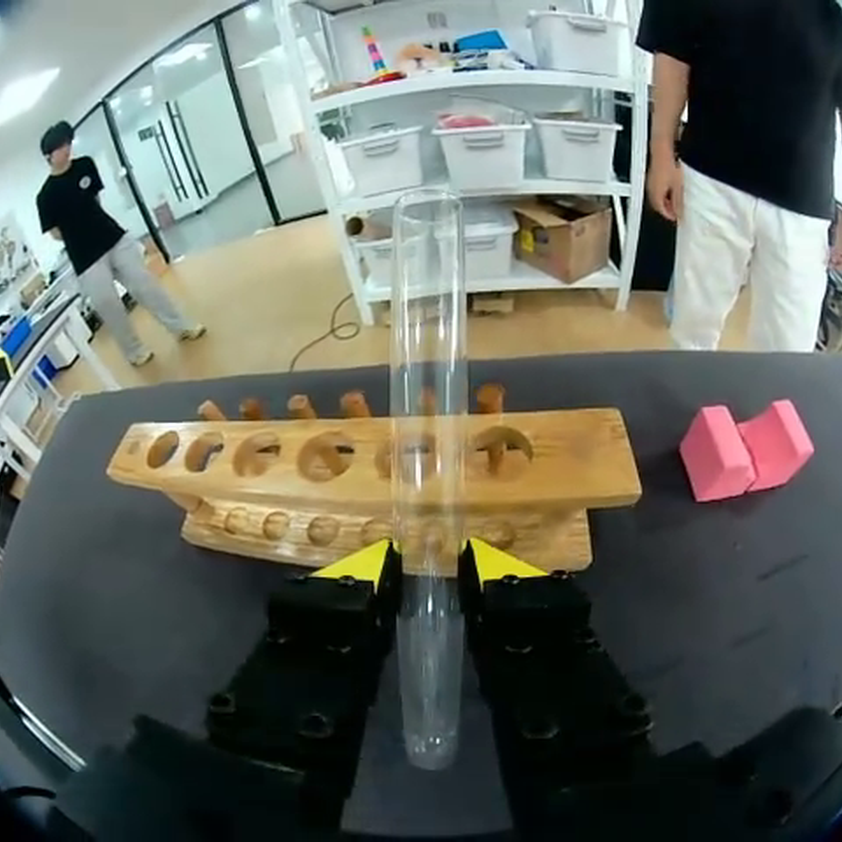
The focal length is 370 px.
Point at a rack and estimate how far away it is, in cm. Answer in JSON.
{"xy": [386, 100], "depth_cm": 120.1}
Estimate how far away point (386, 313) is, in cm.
161.9
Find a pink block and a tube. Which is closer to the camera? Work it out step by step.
Pink block: pixel (714, 455), depth ≈ 15.6 cm
Tube: pixel (430, 299), depth ≈ 10.9 cm
Depths: 10.9 < 15.6
Closer: tube
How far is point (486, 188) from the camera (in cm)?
106.4
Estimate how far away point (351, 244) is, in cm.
132.2
